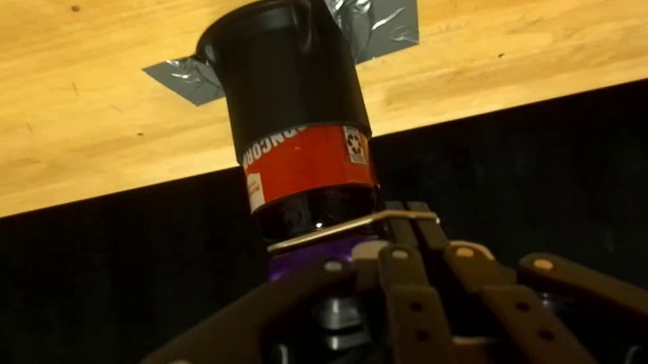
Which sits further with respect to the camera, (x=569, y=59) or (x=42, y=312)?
(x=42, y=312)

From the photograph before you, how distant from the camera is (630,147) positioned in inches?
35.56

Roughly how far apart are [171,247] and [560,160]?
767 millimetres

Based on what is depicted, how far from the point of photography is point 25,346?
89.9 cm

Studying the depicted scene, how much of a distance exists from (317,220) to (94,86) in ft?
0.55

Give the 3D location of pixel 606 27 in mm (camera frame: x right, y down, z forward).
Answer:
(219, -120, 367)

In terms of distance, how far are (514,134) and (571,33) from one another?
1.992 ft

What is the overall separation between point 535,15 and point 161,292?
0.80m

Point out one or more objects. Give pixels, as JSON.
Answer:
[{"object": "thin pale rubber band", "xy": [327, 232]}]

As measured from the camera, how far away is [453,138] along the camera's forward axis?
3.089 feet

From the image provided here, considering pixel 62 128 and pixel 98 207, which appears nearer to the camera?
pixel 62 128

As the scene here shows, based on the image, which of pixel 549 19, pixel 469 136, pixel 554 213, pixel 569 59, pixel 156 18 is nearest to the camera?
pixel 156 18

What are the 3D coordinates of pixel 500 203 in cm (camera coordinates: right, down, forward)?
(33.1, 4.0, 89.5)

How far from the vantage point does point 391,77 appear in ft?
1.23

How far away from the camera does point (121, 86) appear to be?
298 mm

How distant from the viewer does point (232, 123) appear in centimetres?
26.2

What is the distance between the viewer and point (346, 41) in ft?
0.95

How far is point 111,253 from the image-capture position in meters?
0.94
